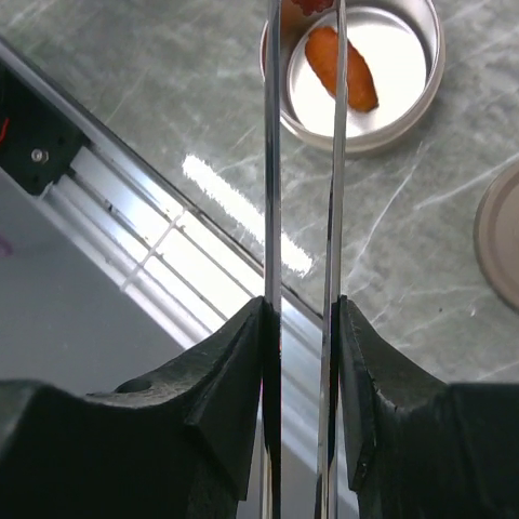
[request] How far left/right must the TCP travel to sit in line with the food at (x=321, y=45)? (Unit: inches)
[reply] 0.3 to the right
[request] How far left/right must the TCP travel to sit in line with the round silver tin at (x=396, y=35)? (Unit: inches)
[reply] 2.3 to the right
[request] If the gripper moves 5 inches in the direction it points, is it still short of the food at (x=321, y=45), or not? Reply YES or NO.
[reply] YES
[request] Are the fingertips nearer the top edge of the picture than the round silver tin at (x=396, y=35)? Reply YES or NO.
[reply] NO
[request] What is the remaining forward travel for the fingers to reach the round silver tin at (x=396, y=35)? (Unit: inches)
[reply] 8.9
